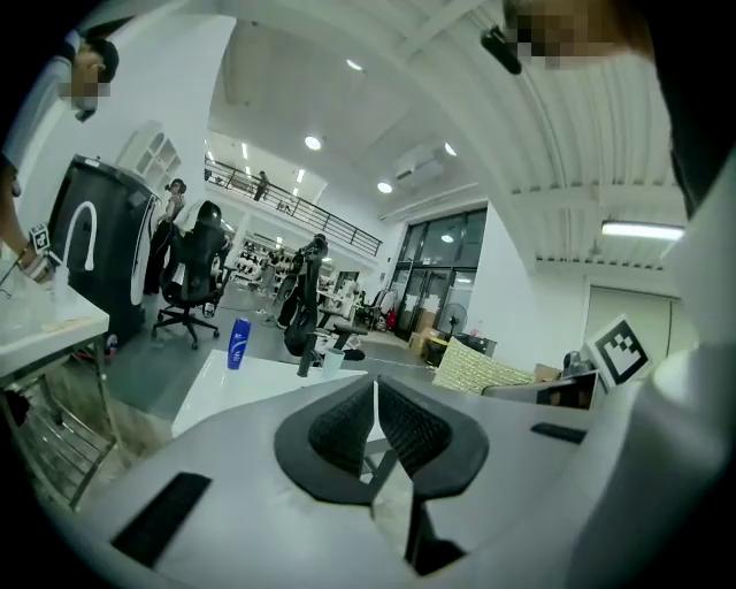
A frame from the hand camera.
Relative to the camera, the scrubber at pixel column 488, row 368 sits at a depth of 18.8 cm.
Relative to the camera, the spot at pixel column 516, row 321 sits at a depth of 266.7 cm.
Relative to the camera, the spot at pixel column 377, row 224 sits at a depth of 702.7 cm.
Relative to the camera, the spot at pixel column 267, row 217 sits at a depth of 477.6 cm.
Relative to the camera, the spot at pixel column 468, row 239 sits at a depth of 454.5 cm.
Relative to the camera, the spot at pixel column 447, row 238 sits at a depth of 513.0 cm.
